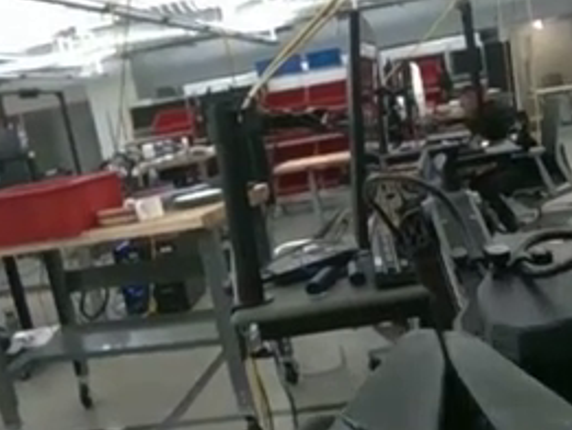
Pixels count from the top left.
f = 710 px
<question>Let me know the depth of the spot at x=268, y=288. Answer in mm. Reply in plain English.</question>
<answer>The range from the camera to the spot at x=268, y=288 is 1467 millimetres.</answer>
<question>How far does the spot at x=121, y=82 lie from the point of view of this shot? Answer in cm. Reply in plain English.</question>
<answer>The range from the camera to the spot at x=121, y=82 is 532.3 centimetres.</answer>
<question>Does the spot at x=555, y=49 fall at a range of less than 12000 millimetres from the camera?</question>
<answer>Yes.</answer>
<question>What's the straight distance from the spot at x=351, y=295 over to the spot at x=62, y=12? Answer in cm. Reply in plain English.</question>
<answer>Measured in 3D, the distance from the spot at x=351, y=295 to the spot at x=62, y=12 is 449.1 centimetres.</answer>
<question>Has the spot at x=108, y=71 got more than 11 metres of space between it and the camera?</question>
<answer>No.</answer>
